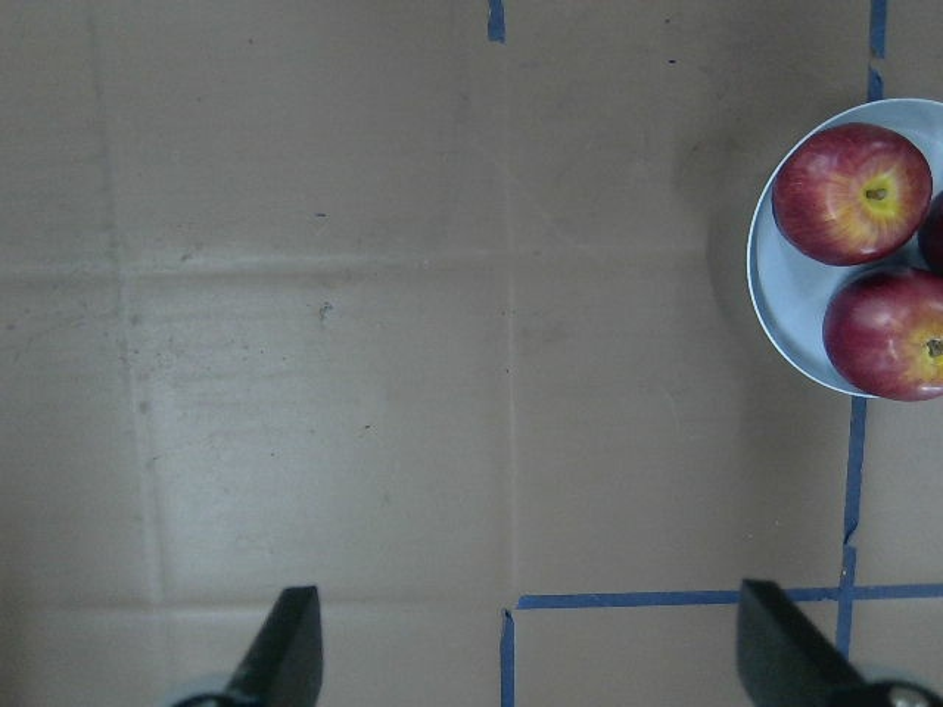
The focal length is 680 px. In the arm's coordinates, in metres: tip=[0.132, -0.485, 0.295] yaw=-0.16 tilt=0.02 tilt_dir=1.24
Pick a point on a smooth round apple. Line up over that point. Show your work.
Smooth round apple: at (852, 190)
Going straight down, the gripper lands at: (495, 405)
Gap right in the image ≈ 0.192 m
Gap up in the image ≈ 0.124 m
Image right, in the arm's axes = (cos(yaw), sin(yaw)) = (cos(-0.16), sin(-0.16)) = (0.987, -0.159)
Image up, in the arm's axes = (-sin(yaw), cos(yaw)) = (0.159, 0.987)
Move = gap right · image right + gap up · image up = 0.192 · (0.987, -0.159) + 0.124 · (0.159, 0.987) = (0.209, 0.092) m
Target = tip + move = (0.132, -0.485) + (0.209, 0.092) = (0.341, -0.393) m
Length of the move = √(0.209² + 0.092²) = 0.228 m
Lined up to begin with (within 0.02 m)? 0.228 ≥ 0.02, so no
